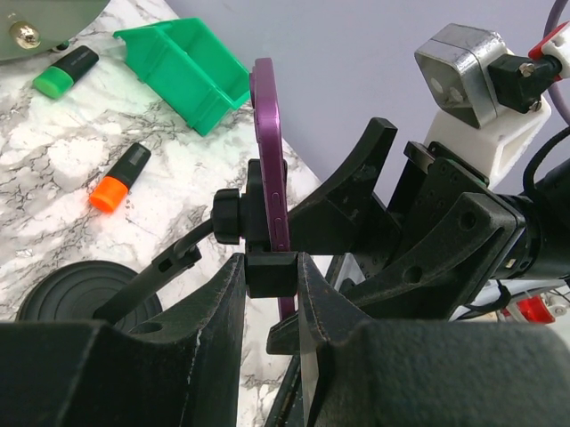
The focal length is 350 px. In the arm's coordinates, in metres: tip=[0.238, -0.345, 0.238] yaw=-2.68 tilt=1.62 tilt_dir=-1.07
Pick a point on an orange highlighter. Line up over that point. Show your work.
Orange highlighter: pixel (116, 184)
Going straight down, the gripper lands at: (272, 262)
Gap right in the picture ≈ -0.051 m
Gap up in the picture ≈ 0.182 m
Picture right, in the arm's axes = (cos(yaw), sin(yaw)) = (cos(-2.68), sin(-2.68)) = (-0.895, -0.445)
Picture up, in the arm's axes = (-sin(yaw), cos(yaw)) = (0.445, -0.895)
Move = gap right × picture right + gap up × picture up = -0.051 × (-0.895, -0.445) + 0.182 × (0.445, -0.895) = (0.127, -0.140) m
Target = tip + move = (0.238, -0.345) + (0.127, -0.140) = (0.365, -0.485) m
Length of the move = √(0.127² + (-0.140)²) = 0.189 m
Already lined up (within 0.02 m)? 0.189 ≥ 0.02, so no
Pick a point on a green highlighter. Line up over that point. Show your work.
Green highlighter: pixel (54, 82)
Going straight down, the gripper lands at: (272, 262)
Gap right in the picture ≈ -0.150 m
Gap up in the picture ≈ 0.269 m
Picture right, in the arm's axes = (cos(yaw), sin(yaw)) = (cos(-2.68), sin(-2.68)) = (-0.895, -0.445)
Picture up, in the arm's axes = (-sin(yaw), cos(yaw)) = (0.445, -0.895)
Move = gap right × picture right + gap up × picture up = -0.150 × (-0.895, -0.445) + 0.269 × (0.445, -0.895) = (0.254, -0.174) m
Target = tip + move = (0.238, -0.345) + (0.254, -0.174) = (0.492, -0.519) m
Length of the move = √(0.254² + (-0.174)²) = 0.308 m
Already lined up (within 0.02 m)? 0.308 ≥ 0.02, so no
